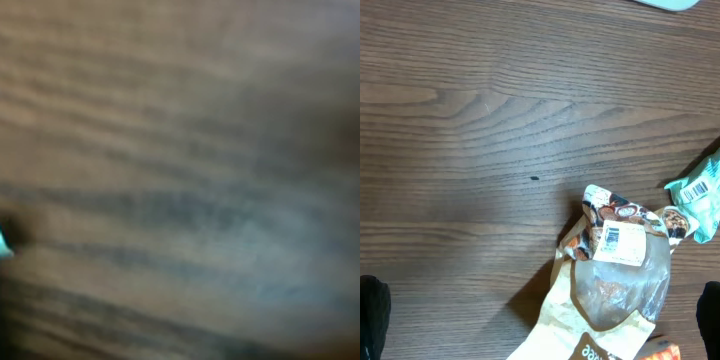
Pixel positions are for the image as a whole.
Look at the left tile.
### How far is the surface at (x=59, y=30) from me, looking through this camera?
That's 121 mm.

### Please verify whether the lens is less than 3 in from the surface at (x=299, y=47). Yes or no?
no

